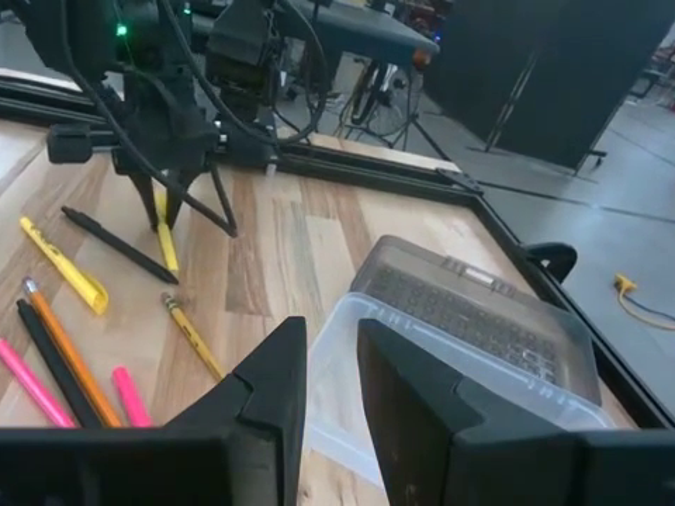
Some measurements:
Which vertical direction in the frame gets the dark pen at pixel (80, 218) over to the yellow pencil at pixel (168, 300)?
Down
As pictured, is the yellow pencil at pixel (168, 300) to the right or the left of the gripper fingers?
Left
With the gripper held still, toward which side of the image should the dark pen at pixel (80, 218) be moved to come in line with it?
Right
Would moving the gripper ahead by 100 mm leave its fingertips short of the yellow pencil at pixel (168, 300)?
Yes
